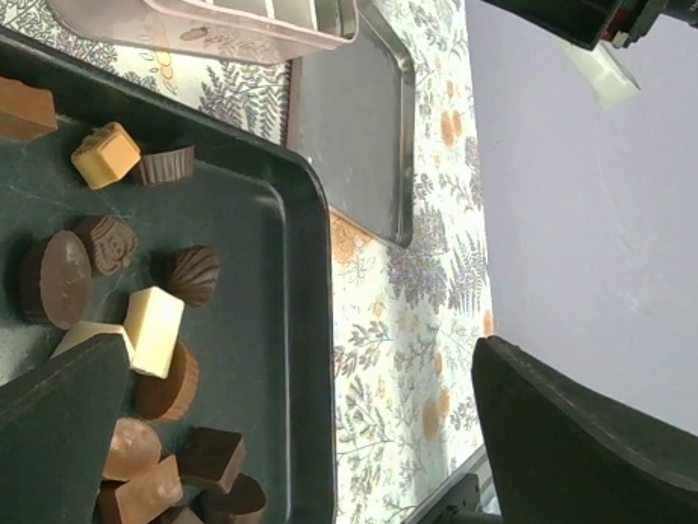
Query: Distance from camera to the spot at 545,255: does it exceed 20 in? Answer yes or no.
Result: Yes
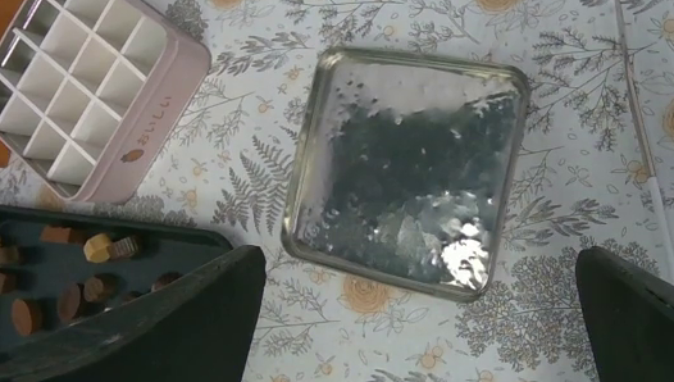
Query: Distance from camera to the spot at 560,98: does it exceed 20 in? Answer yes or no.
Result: No
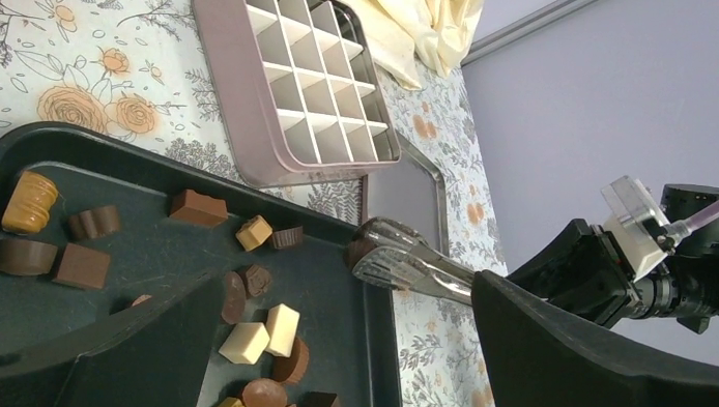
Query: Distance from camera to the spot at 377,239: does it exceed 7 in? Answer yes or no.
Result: Yes
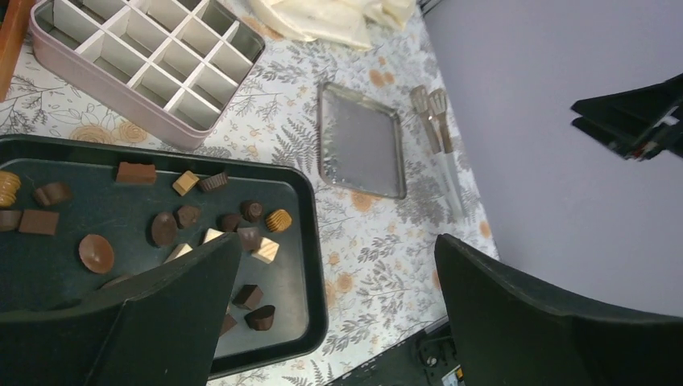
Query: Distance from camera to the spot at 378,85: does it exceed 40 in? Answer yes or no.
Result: No
